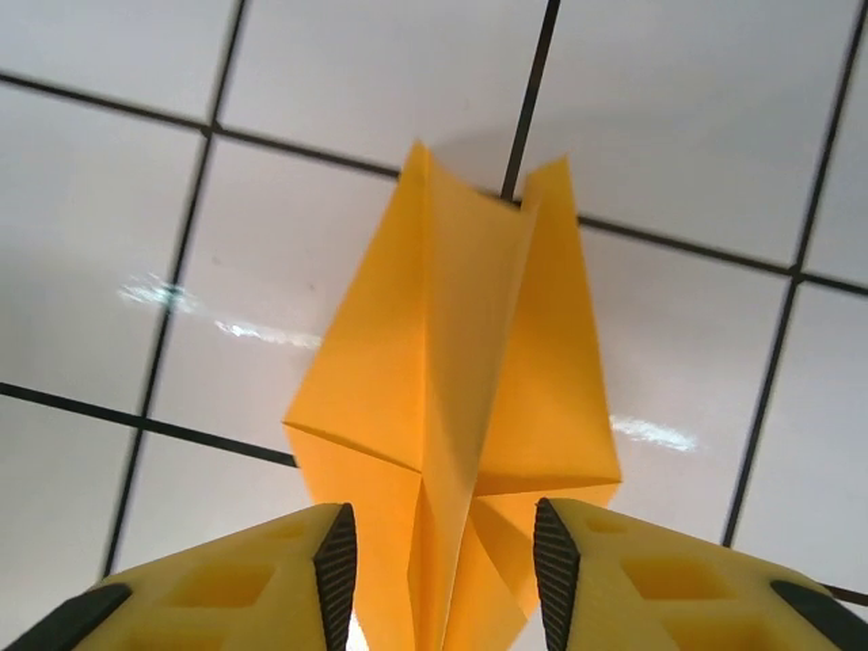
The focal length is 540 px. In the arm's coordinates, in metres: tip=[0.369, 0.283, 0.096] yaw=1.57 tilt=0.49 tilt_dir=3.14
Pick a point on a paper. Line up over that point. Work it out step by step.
Paper: at (423, 430)
Where the gripper would land: (443, 461)
Gap right in the image ≈ -0.006 m
Gap up in the image ≈ 0.005 m
Image right, in the arm's axes = (cos(yaw), sin(yaw)) = (cos(1.57), sin(1.57)) = (0.001, 1.000)
Image up, in the arm's axes = (-sin(yaw), cos(yaw)) = (-1.000, 0.001)
Move = gap right × image right + gap up × image up = -0.006 × (0.001, 1.000) + 0.005 × (-1.000, 0.001) = (-0.005, -0.006) m
Target = tip + move = (0.369, 0.283) + (-0.005, -0.006) = (0.364, 0.277) m
Distance to move = √((-0.005)² + (-0.006)²) = 0.008 m
Lined up before the move (within 0.02 m)? 0.008 < 0.02, so yes
